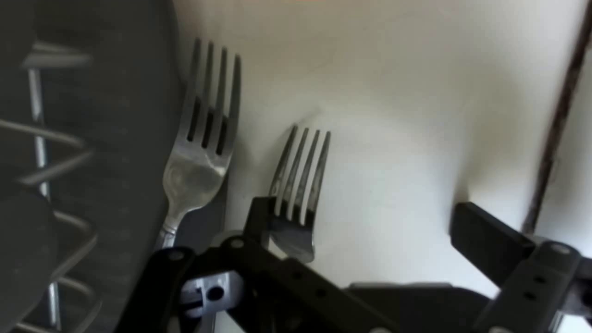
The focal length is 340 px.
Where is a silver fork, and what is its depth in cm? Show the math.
Pixel: (196, 168)
Endpoints: (174, 143), (231, 156)
Apparent span = √((231 - 174)² + (156 - 143)²) = 58 px
Physical span ≈ 2.4 cm
Distance from the camera = focal length · physical span / apparent span = 340 · 2.4 / 58 = 14.1 cm
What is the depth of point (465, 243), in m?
0.150
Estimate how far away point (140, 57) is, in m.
0.134
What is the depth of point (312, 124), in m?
0.149
